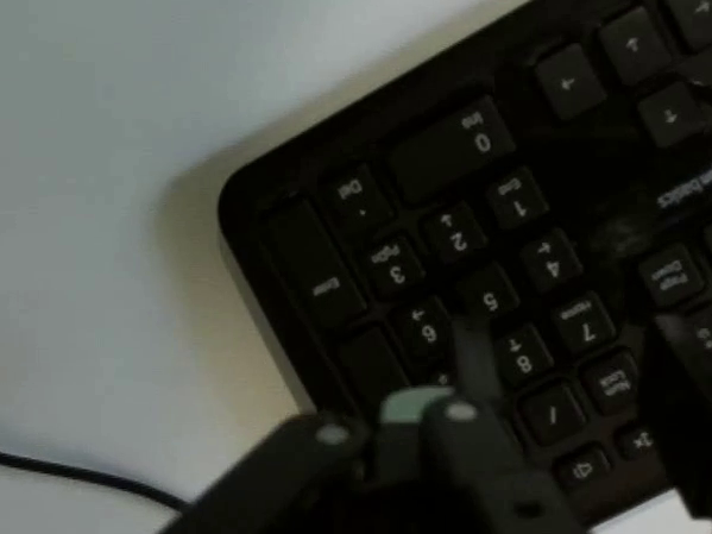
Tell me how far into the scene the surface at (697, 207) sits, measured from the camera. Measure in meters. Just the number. 0.228
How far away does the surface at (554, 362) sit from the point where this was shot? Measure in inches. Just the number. 9.4
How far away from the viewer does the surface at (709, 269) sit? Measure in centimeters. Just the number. 23.0
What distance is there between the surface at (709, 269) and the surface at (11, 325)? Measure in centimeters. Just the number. 20.6
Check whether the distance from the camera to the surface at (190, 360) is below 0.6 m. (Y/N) Y
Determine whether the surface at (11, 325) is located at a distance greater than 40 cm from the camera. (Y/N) N
